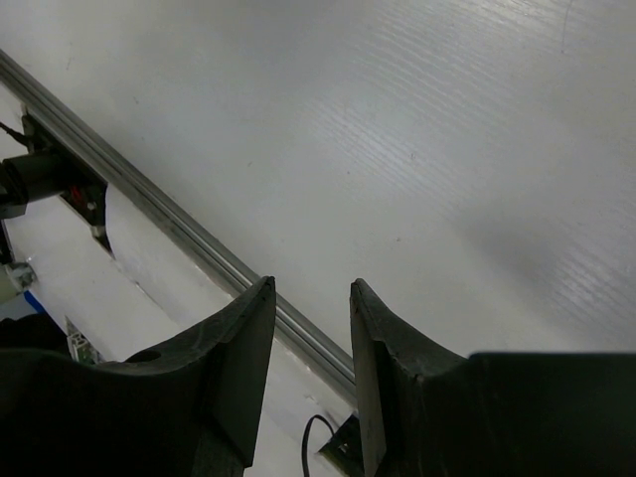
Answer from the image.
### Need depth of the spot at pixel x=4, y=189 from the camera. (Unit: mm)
470mm

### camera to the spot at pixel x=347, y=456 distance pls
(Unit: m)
0.409m

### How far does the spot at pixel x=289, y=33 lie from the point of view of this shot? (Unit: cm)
26.4cm

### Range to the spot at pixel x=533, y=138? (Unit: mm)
204mm

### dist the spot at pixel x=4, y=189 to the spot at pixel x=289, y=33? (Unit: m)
0.429m

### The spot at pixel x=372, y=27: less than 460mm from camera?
yes

